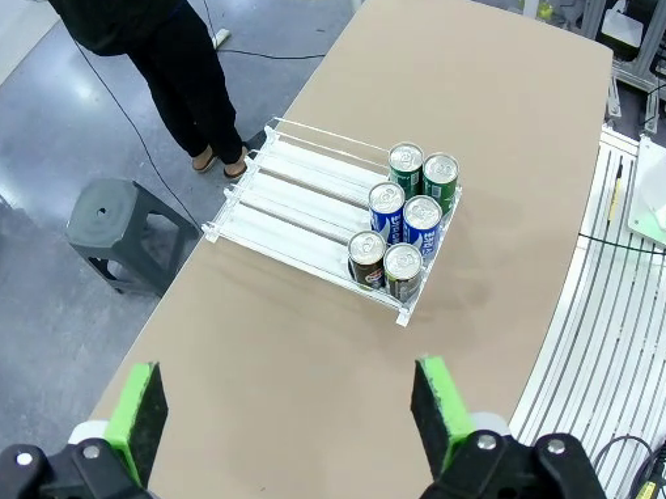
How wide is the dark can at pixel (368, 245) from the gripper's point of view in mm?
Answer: 44
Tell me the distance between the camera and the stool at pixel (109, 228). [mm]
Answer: 1479
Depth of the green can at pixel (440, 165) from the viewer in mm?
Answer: 641
